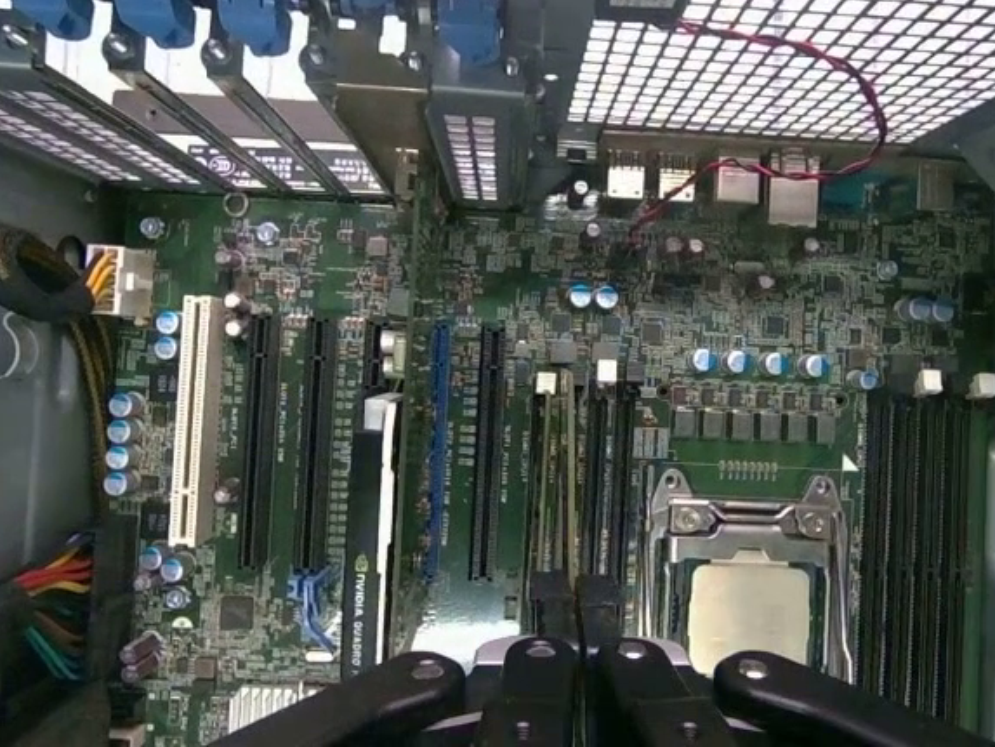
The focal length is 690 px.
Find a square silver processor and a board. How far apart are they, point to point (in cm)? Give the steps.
Square silver processor: pixel (744, 610), depth: about 24.3 cm
Board: pixel (757, 285), depth: about 24.6 cm
Gap across the image: about 11.6 cm
Depth gap = 24.6 - 24.3 = 0.3 cm
Total distance = sqrt(gap across the image^2 + depth gap^2) = sqrt(11.6^2 + 0.3^2) = 11.6 cm
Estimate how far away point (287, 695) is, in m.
0.24
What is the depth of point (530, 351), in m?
0.25
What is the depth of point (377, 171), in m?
0.20
